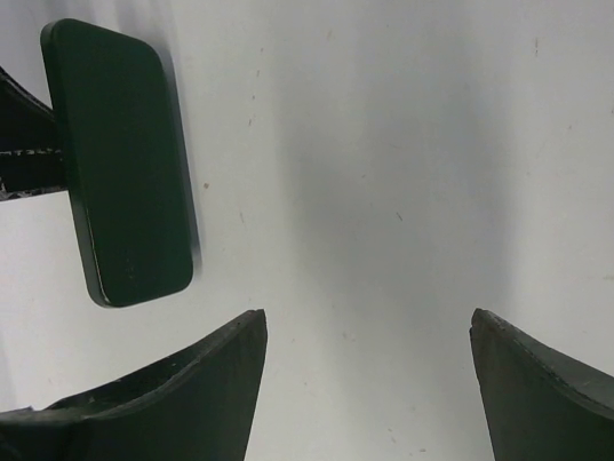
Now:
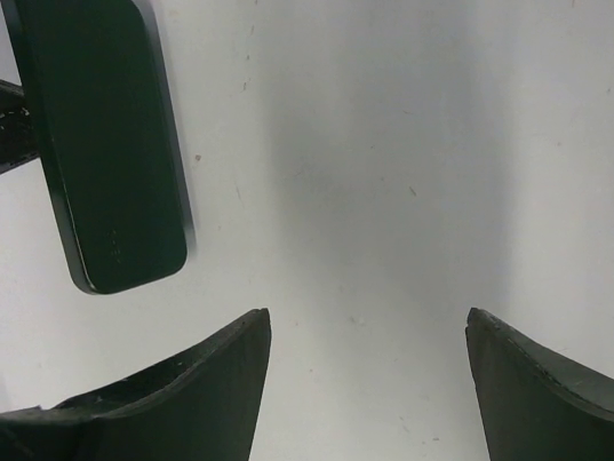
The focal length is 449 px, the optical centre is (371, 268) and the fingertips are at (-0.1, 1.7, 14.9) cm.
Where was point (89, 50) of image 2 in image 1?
[114, 93]
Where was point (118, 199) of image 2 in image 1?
[133, 221]
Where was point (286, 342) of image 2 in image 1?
[282, 357]
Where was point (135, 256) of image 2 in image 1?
[147, 273]
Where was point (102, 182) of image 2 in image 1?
[120, 206]
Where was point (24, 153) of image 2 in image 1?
[53, 185]
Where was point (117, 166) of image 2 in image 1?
[133, 192]
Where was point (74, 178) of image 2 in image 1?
[96, 202]
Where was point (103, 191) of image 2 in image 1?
[120, 214]
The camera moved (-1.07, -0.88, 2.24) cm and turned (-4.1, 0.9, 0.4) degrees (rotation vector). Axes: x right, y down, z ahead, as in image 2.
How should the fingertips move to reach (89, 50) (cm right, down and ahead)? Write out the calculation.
Match in image 1: (114, 93)
Lens distortion: small
Without the rotation = (114, 93) rotated by (4.1, -0.9, -0.4) degrees = (95, 55)
Disparity in x = 95 - 89 = 6 px, too small to triangulate
Estimated depth ~ 23.1 cm
Right of the camera ~ -14.7 cm
Down from the camera ~ -11.4 cm
From the fingertips = (right, down, depth) - fingertips = (-14.7, -11.4, 23.1) - (-0.1, 1.7, 14.9) = (-14.6, -13.1, 8.2) cm
Would closing now pinch that exact spot? no
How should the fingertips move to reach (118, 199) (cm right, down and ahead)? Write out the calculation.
Match in image 1: (133, 221)
Lens distortion: small, but the shift is too small to rely on once the turn is undone
Estimated depth ~ 24.5 cm
Right of the camera ~ -14.0 cm
Down from the camera ~ -3.8 cm
From the fingertips = (right, down, depth) - fingertips = (-14.0, -3.8, 24.5) - (-0.1, 1.7, 14.9) = (-13.9, -5.5, 9.6) cm
Would closing now pinch that exact spot? no
